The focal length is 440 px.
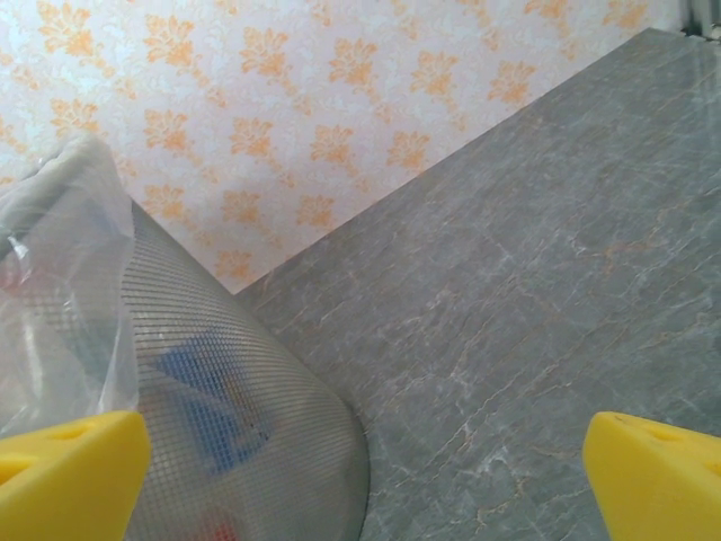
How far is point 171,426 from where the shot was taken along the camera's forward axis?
0.22m

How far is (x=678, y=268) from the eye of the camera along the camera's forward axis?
0.981 feet

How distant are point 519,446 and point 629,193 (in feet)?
0.75

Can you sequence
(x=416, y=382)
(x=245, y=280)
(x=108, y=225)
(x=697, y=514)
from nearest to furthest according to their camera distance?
(x=697, y=514) < (x=108, y=225) < (x=416, y=382) < (x=245, y=280)

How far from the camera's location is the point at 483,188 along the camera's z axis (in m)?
0.47

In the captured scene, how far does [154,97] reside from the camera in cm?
47.6

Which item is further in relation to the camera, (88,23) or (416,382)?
(88,23)

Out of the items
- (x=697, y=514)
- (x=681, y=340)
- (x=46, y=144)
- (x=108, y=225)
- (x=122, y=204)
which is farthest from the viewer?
(x=46, y=144)

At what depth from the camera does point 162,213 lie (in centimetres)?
55.9

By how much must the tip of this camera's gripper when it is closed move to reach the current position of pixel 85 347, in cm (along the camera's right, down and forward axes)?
(-11.0, -0.3, 7.8)

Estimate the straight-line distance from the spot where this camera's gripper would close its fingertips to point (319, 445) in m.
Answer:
0.24

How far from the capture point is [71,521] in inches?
2.81

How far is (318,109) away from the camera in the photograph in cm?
50.6

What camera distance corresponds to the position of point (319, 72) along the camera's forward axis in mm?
481

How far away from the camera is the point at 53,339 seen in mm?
162

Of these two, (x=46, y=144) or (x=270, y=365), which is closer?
(x=270, y=365)

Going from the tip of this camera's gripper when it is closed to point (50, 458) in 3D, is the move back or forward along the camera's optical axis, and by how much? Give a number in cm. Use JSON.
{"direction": "back", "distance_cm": 2.3}

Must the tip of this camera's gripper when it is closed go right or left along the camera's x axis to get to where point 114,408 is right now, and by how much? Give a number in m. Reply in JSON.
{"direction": "left", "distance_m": 0.100}

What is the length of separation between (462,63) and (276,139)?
0.754 ft

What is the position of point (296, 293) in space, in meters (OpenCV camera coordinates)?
(-0.084, 0.033, 0.546)

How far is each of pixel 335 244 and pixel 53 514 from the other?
509mm

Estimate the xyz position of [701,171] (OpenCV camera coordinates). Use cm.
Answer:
(26.0, -7.3, 33.7)

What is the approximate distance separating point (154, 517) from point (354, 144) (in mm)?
434

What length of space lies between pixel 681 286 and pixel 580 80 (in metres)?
0.31

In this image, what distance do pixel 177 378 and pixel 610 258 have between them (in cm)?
31.1

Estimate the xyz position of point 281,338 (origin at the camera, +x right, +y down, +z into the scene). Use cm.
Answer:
(-9.6, 8.2, 50.4)
